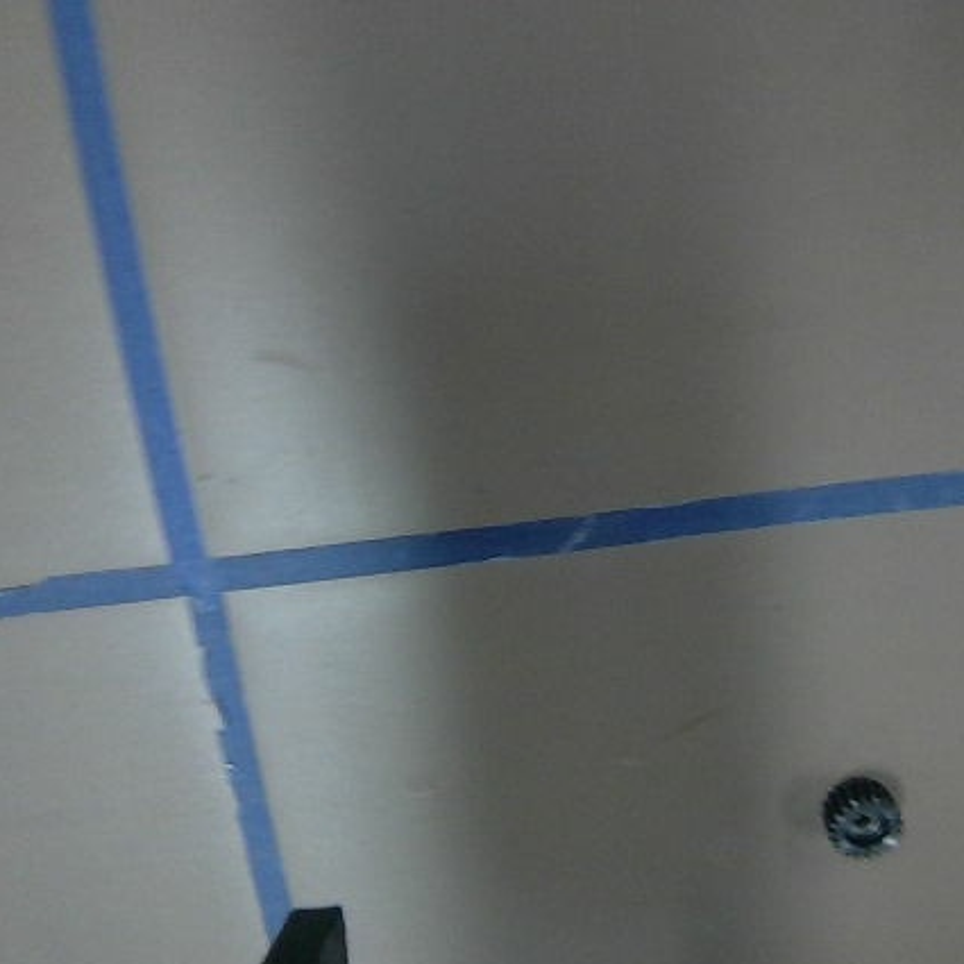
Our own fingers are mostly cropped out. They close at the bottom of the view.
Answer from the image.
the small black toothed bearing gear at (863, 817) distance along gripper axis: 14.9 cm
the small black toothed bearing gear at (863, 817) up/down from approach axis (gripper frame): 3.9 cm down
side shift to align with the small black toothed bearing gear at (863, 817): 7.0 cm right
